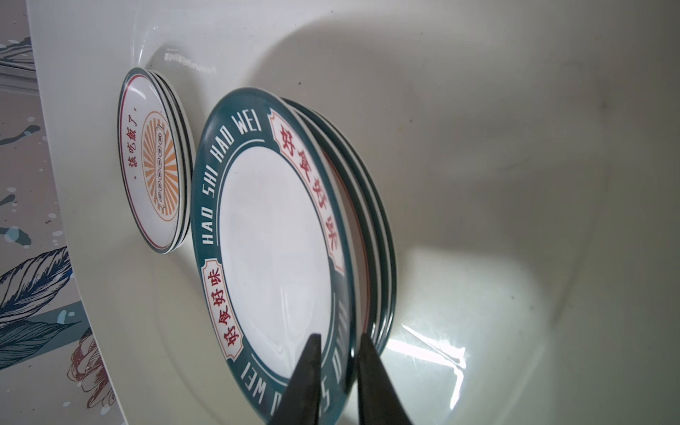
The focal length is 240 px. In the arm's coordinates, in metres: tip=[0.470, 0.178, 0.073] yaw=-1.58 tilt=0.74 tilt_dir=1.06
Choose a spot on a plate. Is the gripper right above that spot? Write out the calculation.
Plate: at (272, 239)
Going straight down, the gripper lands at: (336, 345)
Offset right in the picture ≈ -0.073 m
Offset up in the picture ≈ 0.022 m
Picture right, in the arm's axes = (cos(yaw), sin(yaw)) = (cos(-1.58), sin(-1.58)) = (-0.009, -1.000)
Picture up, in the arm's axes = (-sin(yaw), cos(yaw)) = (1.000, -0.009)
Move = offset right × picture right + offset up × picture up = -0.073 × (-0.009, -1.000) + 0.022 × (1.000, -0.009) = (0.023, 0.073) m
New position = tip + move = (0.470, 0.178) + (0.023, 0.073) = (0.493, 0.251) m
Distance to move = √(0.023² + 0.073²) = 0.077 m
Lined up (within 0.02 m)? 0.077 ≥ 0.02, so no
